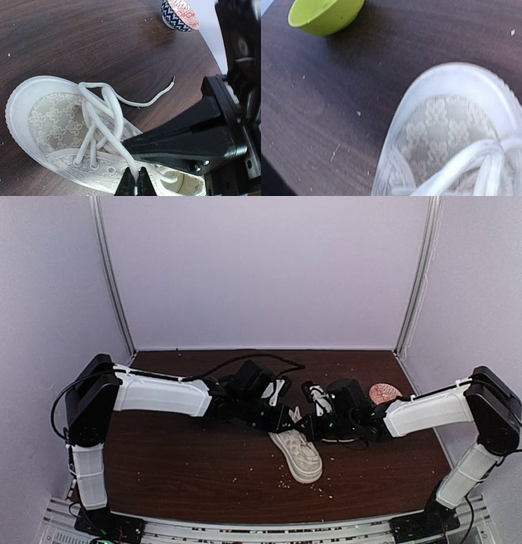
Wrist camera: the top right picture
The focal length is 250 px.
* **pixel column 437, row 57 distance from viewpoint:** 22.0 centimeters
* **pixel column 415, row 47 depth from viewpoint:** 23.8 centimeters
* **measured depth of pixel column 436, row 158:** 14.5 centimeters
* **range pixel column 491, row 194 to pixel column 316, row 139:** 19.5 centimeters
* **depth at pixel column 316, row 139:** 24.9 centimeters
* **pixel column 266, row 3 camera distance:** 56.1 centimeters
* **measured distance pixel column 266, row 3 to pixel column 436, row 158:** 61.6 centimeters
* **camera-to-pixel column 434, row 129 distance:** 15.0 centimeters
